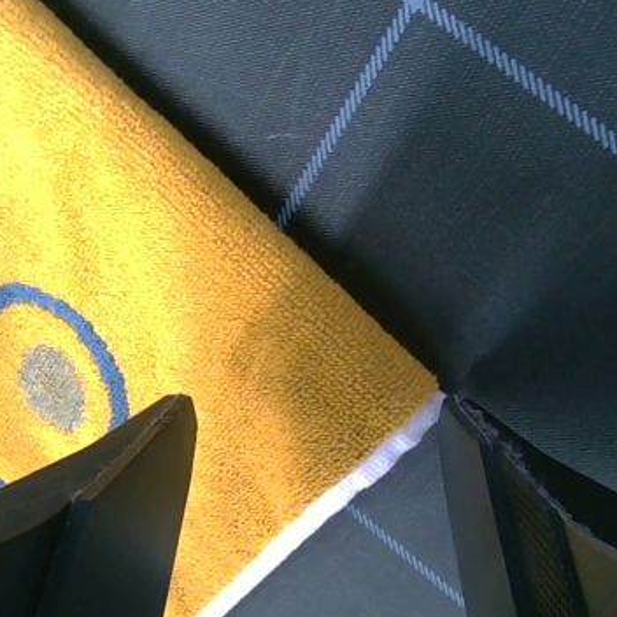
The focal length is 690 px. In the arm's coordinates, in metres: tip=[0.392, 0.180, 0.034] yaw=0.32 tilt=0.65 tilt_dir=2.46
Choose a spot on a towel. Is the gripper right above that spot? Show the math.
Towel: pixel (6, 260)
Spot straight below the gripper: (329, 395)
Offset right in the picture ≈ -0.097 m
Offset up in the picture ≈ 0.022 m
Picture right, in the arm's axes = (cos(yaw), sin(yaw)) = (cos(0.32), sin(0.32)) = (0.949, 0.315)
Picture up, in the arm's axes = (-sin(yaw), cos(yaw)) = (-0.315, 0.949)
Move = offset right × picture right + offset up × picture up = -0.097 × (0.949, 0.315) + 0.022 × (-0.315, 0.949) = (-0.099, -0.010) m
Target = tip + move = (0.392, 0.180) + (-0.099, -0.010) = (0.293, 0.170) m
Distance to move = √((-0.099)² + (-0.010)²) = 0.100 m
Lined up (within 0.02 m)? 0.100 ≥ 0.02, so no
